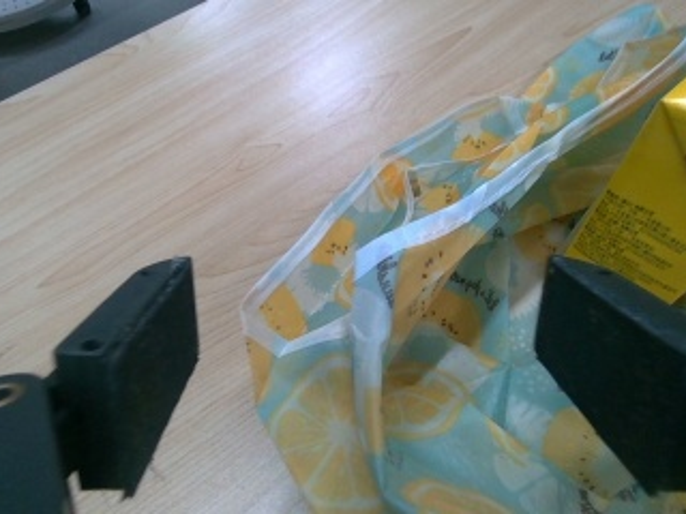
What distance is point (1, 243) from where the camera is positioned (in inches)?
10.21

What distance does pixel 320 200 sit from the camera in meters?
0.26

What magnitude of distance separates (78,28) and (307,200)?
1.66 m

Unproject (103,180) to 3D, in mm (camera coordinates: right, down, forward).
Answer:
(-149, -47, 281)

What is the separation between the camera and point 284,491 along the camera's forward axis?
7.14 inches

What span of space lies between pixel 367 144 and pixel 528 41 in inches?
5.71

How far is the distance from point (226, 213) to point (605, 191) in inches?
7.24

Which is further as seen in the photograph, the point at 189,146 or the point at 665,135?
the point at 189,146

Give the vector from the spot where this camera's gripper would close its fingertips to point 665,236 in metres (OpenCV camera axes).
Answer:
(0.101, -0.014, 0.042)

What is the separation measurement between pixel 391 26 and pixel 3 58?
5.346 ft

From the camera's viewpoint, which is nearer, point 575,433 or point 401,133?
point 575,433

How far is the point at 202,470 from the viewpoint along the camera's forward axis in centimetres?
18.7

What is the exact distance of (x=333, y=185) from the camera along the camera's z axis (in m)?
0.27

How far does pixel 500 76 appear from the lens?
0.31m

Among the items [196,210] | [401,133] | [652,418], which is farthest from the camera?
[401,133]

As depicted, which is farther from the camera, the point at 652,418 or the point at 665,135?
the point at 665,135

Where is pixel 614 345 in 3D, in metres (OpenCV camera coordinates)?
(0.045, 0.015, 0.079)

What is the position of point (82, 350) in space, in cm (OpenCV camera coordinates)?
(-3.7, 1.3, 6.3)

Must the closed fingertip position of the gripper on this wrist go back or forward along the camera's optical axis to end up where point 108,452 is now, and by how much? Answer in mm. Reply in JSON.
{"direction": "back", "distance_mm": 48}

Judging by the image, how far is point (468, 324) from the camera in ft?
0.67

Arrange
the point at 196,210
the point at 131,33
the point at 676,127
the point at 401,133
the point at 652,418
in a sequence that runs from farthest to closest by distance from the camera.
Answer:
the point at 131,33 > the point at 401,133 > the point at 196,210 > the point at 676,127 > the point at 652,418

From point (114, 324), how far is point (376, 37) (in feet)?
1.07

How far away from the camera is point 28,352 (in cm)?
22.1

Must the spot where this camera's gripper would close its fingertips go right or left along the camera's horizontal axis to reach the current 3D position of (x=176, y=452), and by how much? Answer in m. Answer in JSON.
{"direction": "left", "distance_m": 0.073}

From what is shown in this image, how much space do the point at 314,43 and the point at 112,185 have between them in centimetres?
17.7

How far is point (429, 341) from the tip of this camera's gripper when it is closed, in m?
0.10

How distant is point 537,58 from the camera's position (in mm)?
315
